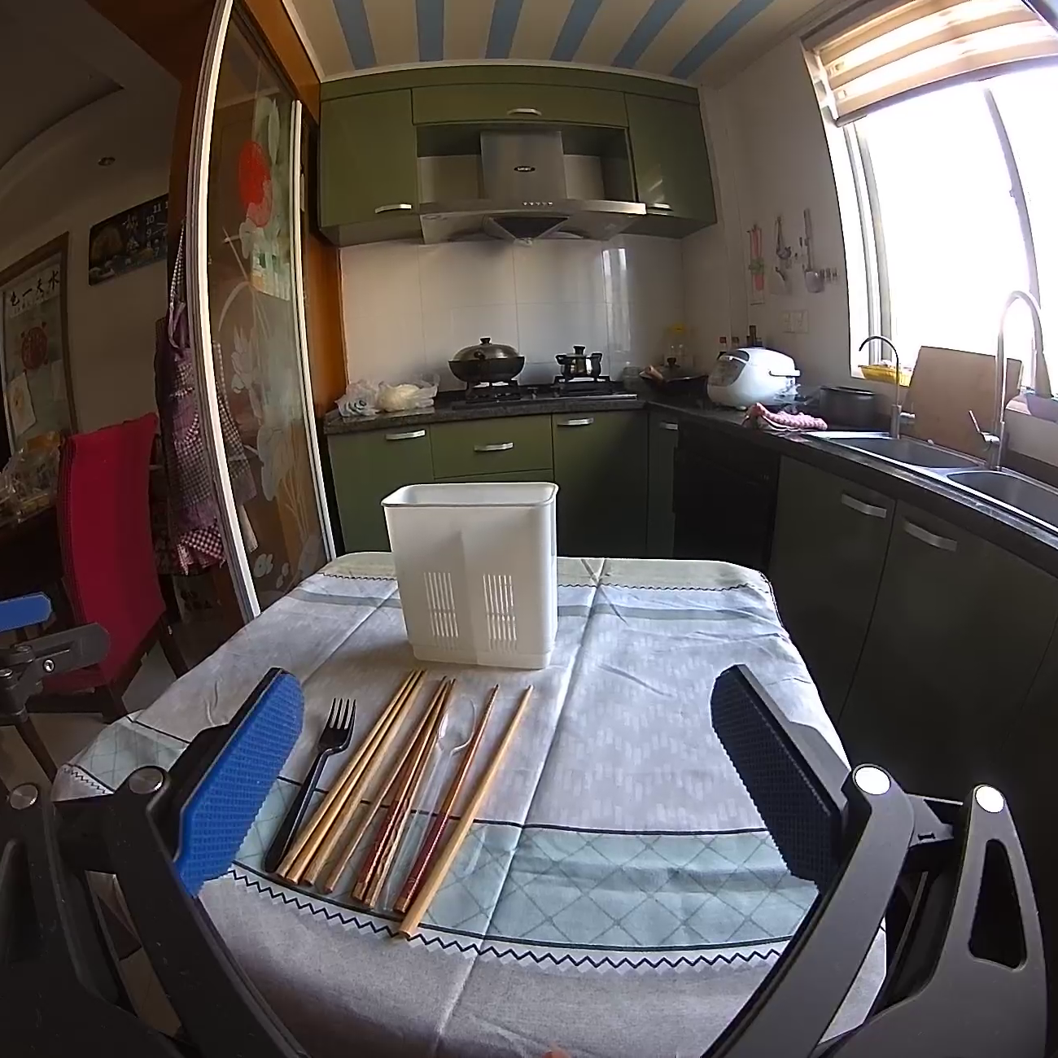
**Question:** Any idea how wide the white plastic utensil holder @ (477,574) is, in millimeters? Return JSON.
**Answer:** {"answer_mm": 142}

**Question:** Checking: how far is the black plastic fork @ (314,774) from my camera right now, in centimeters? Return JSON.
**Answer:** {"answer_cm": 32.3}

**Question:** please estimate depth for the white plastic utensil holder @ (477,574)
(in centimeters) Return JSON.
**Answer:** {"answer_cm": 41.8}

